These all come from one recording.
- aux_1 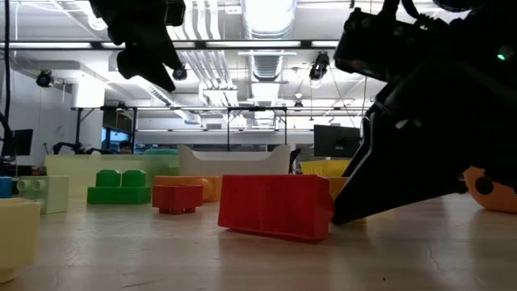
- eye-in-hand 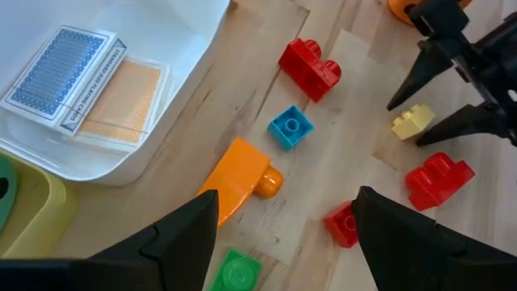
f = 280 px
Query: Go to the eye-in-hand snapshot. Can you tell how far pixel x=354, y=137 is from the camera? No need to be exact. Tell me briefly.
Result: Pixel x=354, y=137 sits 0.31 m from the camera.
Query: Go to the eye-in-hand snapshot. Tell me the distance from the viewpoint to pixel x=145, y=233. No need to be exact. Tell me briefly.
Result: The range from the camera to pixel x=145, y=233 is 0.07 m.
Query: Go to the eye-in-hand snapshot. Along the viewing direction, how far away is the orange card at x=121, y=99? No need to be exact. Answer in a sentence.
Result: By my estimate, the orange card at x=121, y=99 is 0.24 m from the camera.
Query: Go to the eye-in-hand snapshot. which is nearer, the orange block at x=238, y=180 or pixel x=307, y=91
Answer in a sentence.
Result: Between the orange block at x=238, y=180 and pixel x=307, y=91, the lens is nearest to the orange block at x=238, y=180.
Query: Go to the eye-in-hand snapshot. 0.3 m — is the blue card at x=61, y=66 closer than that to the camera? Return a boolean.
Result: True
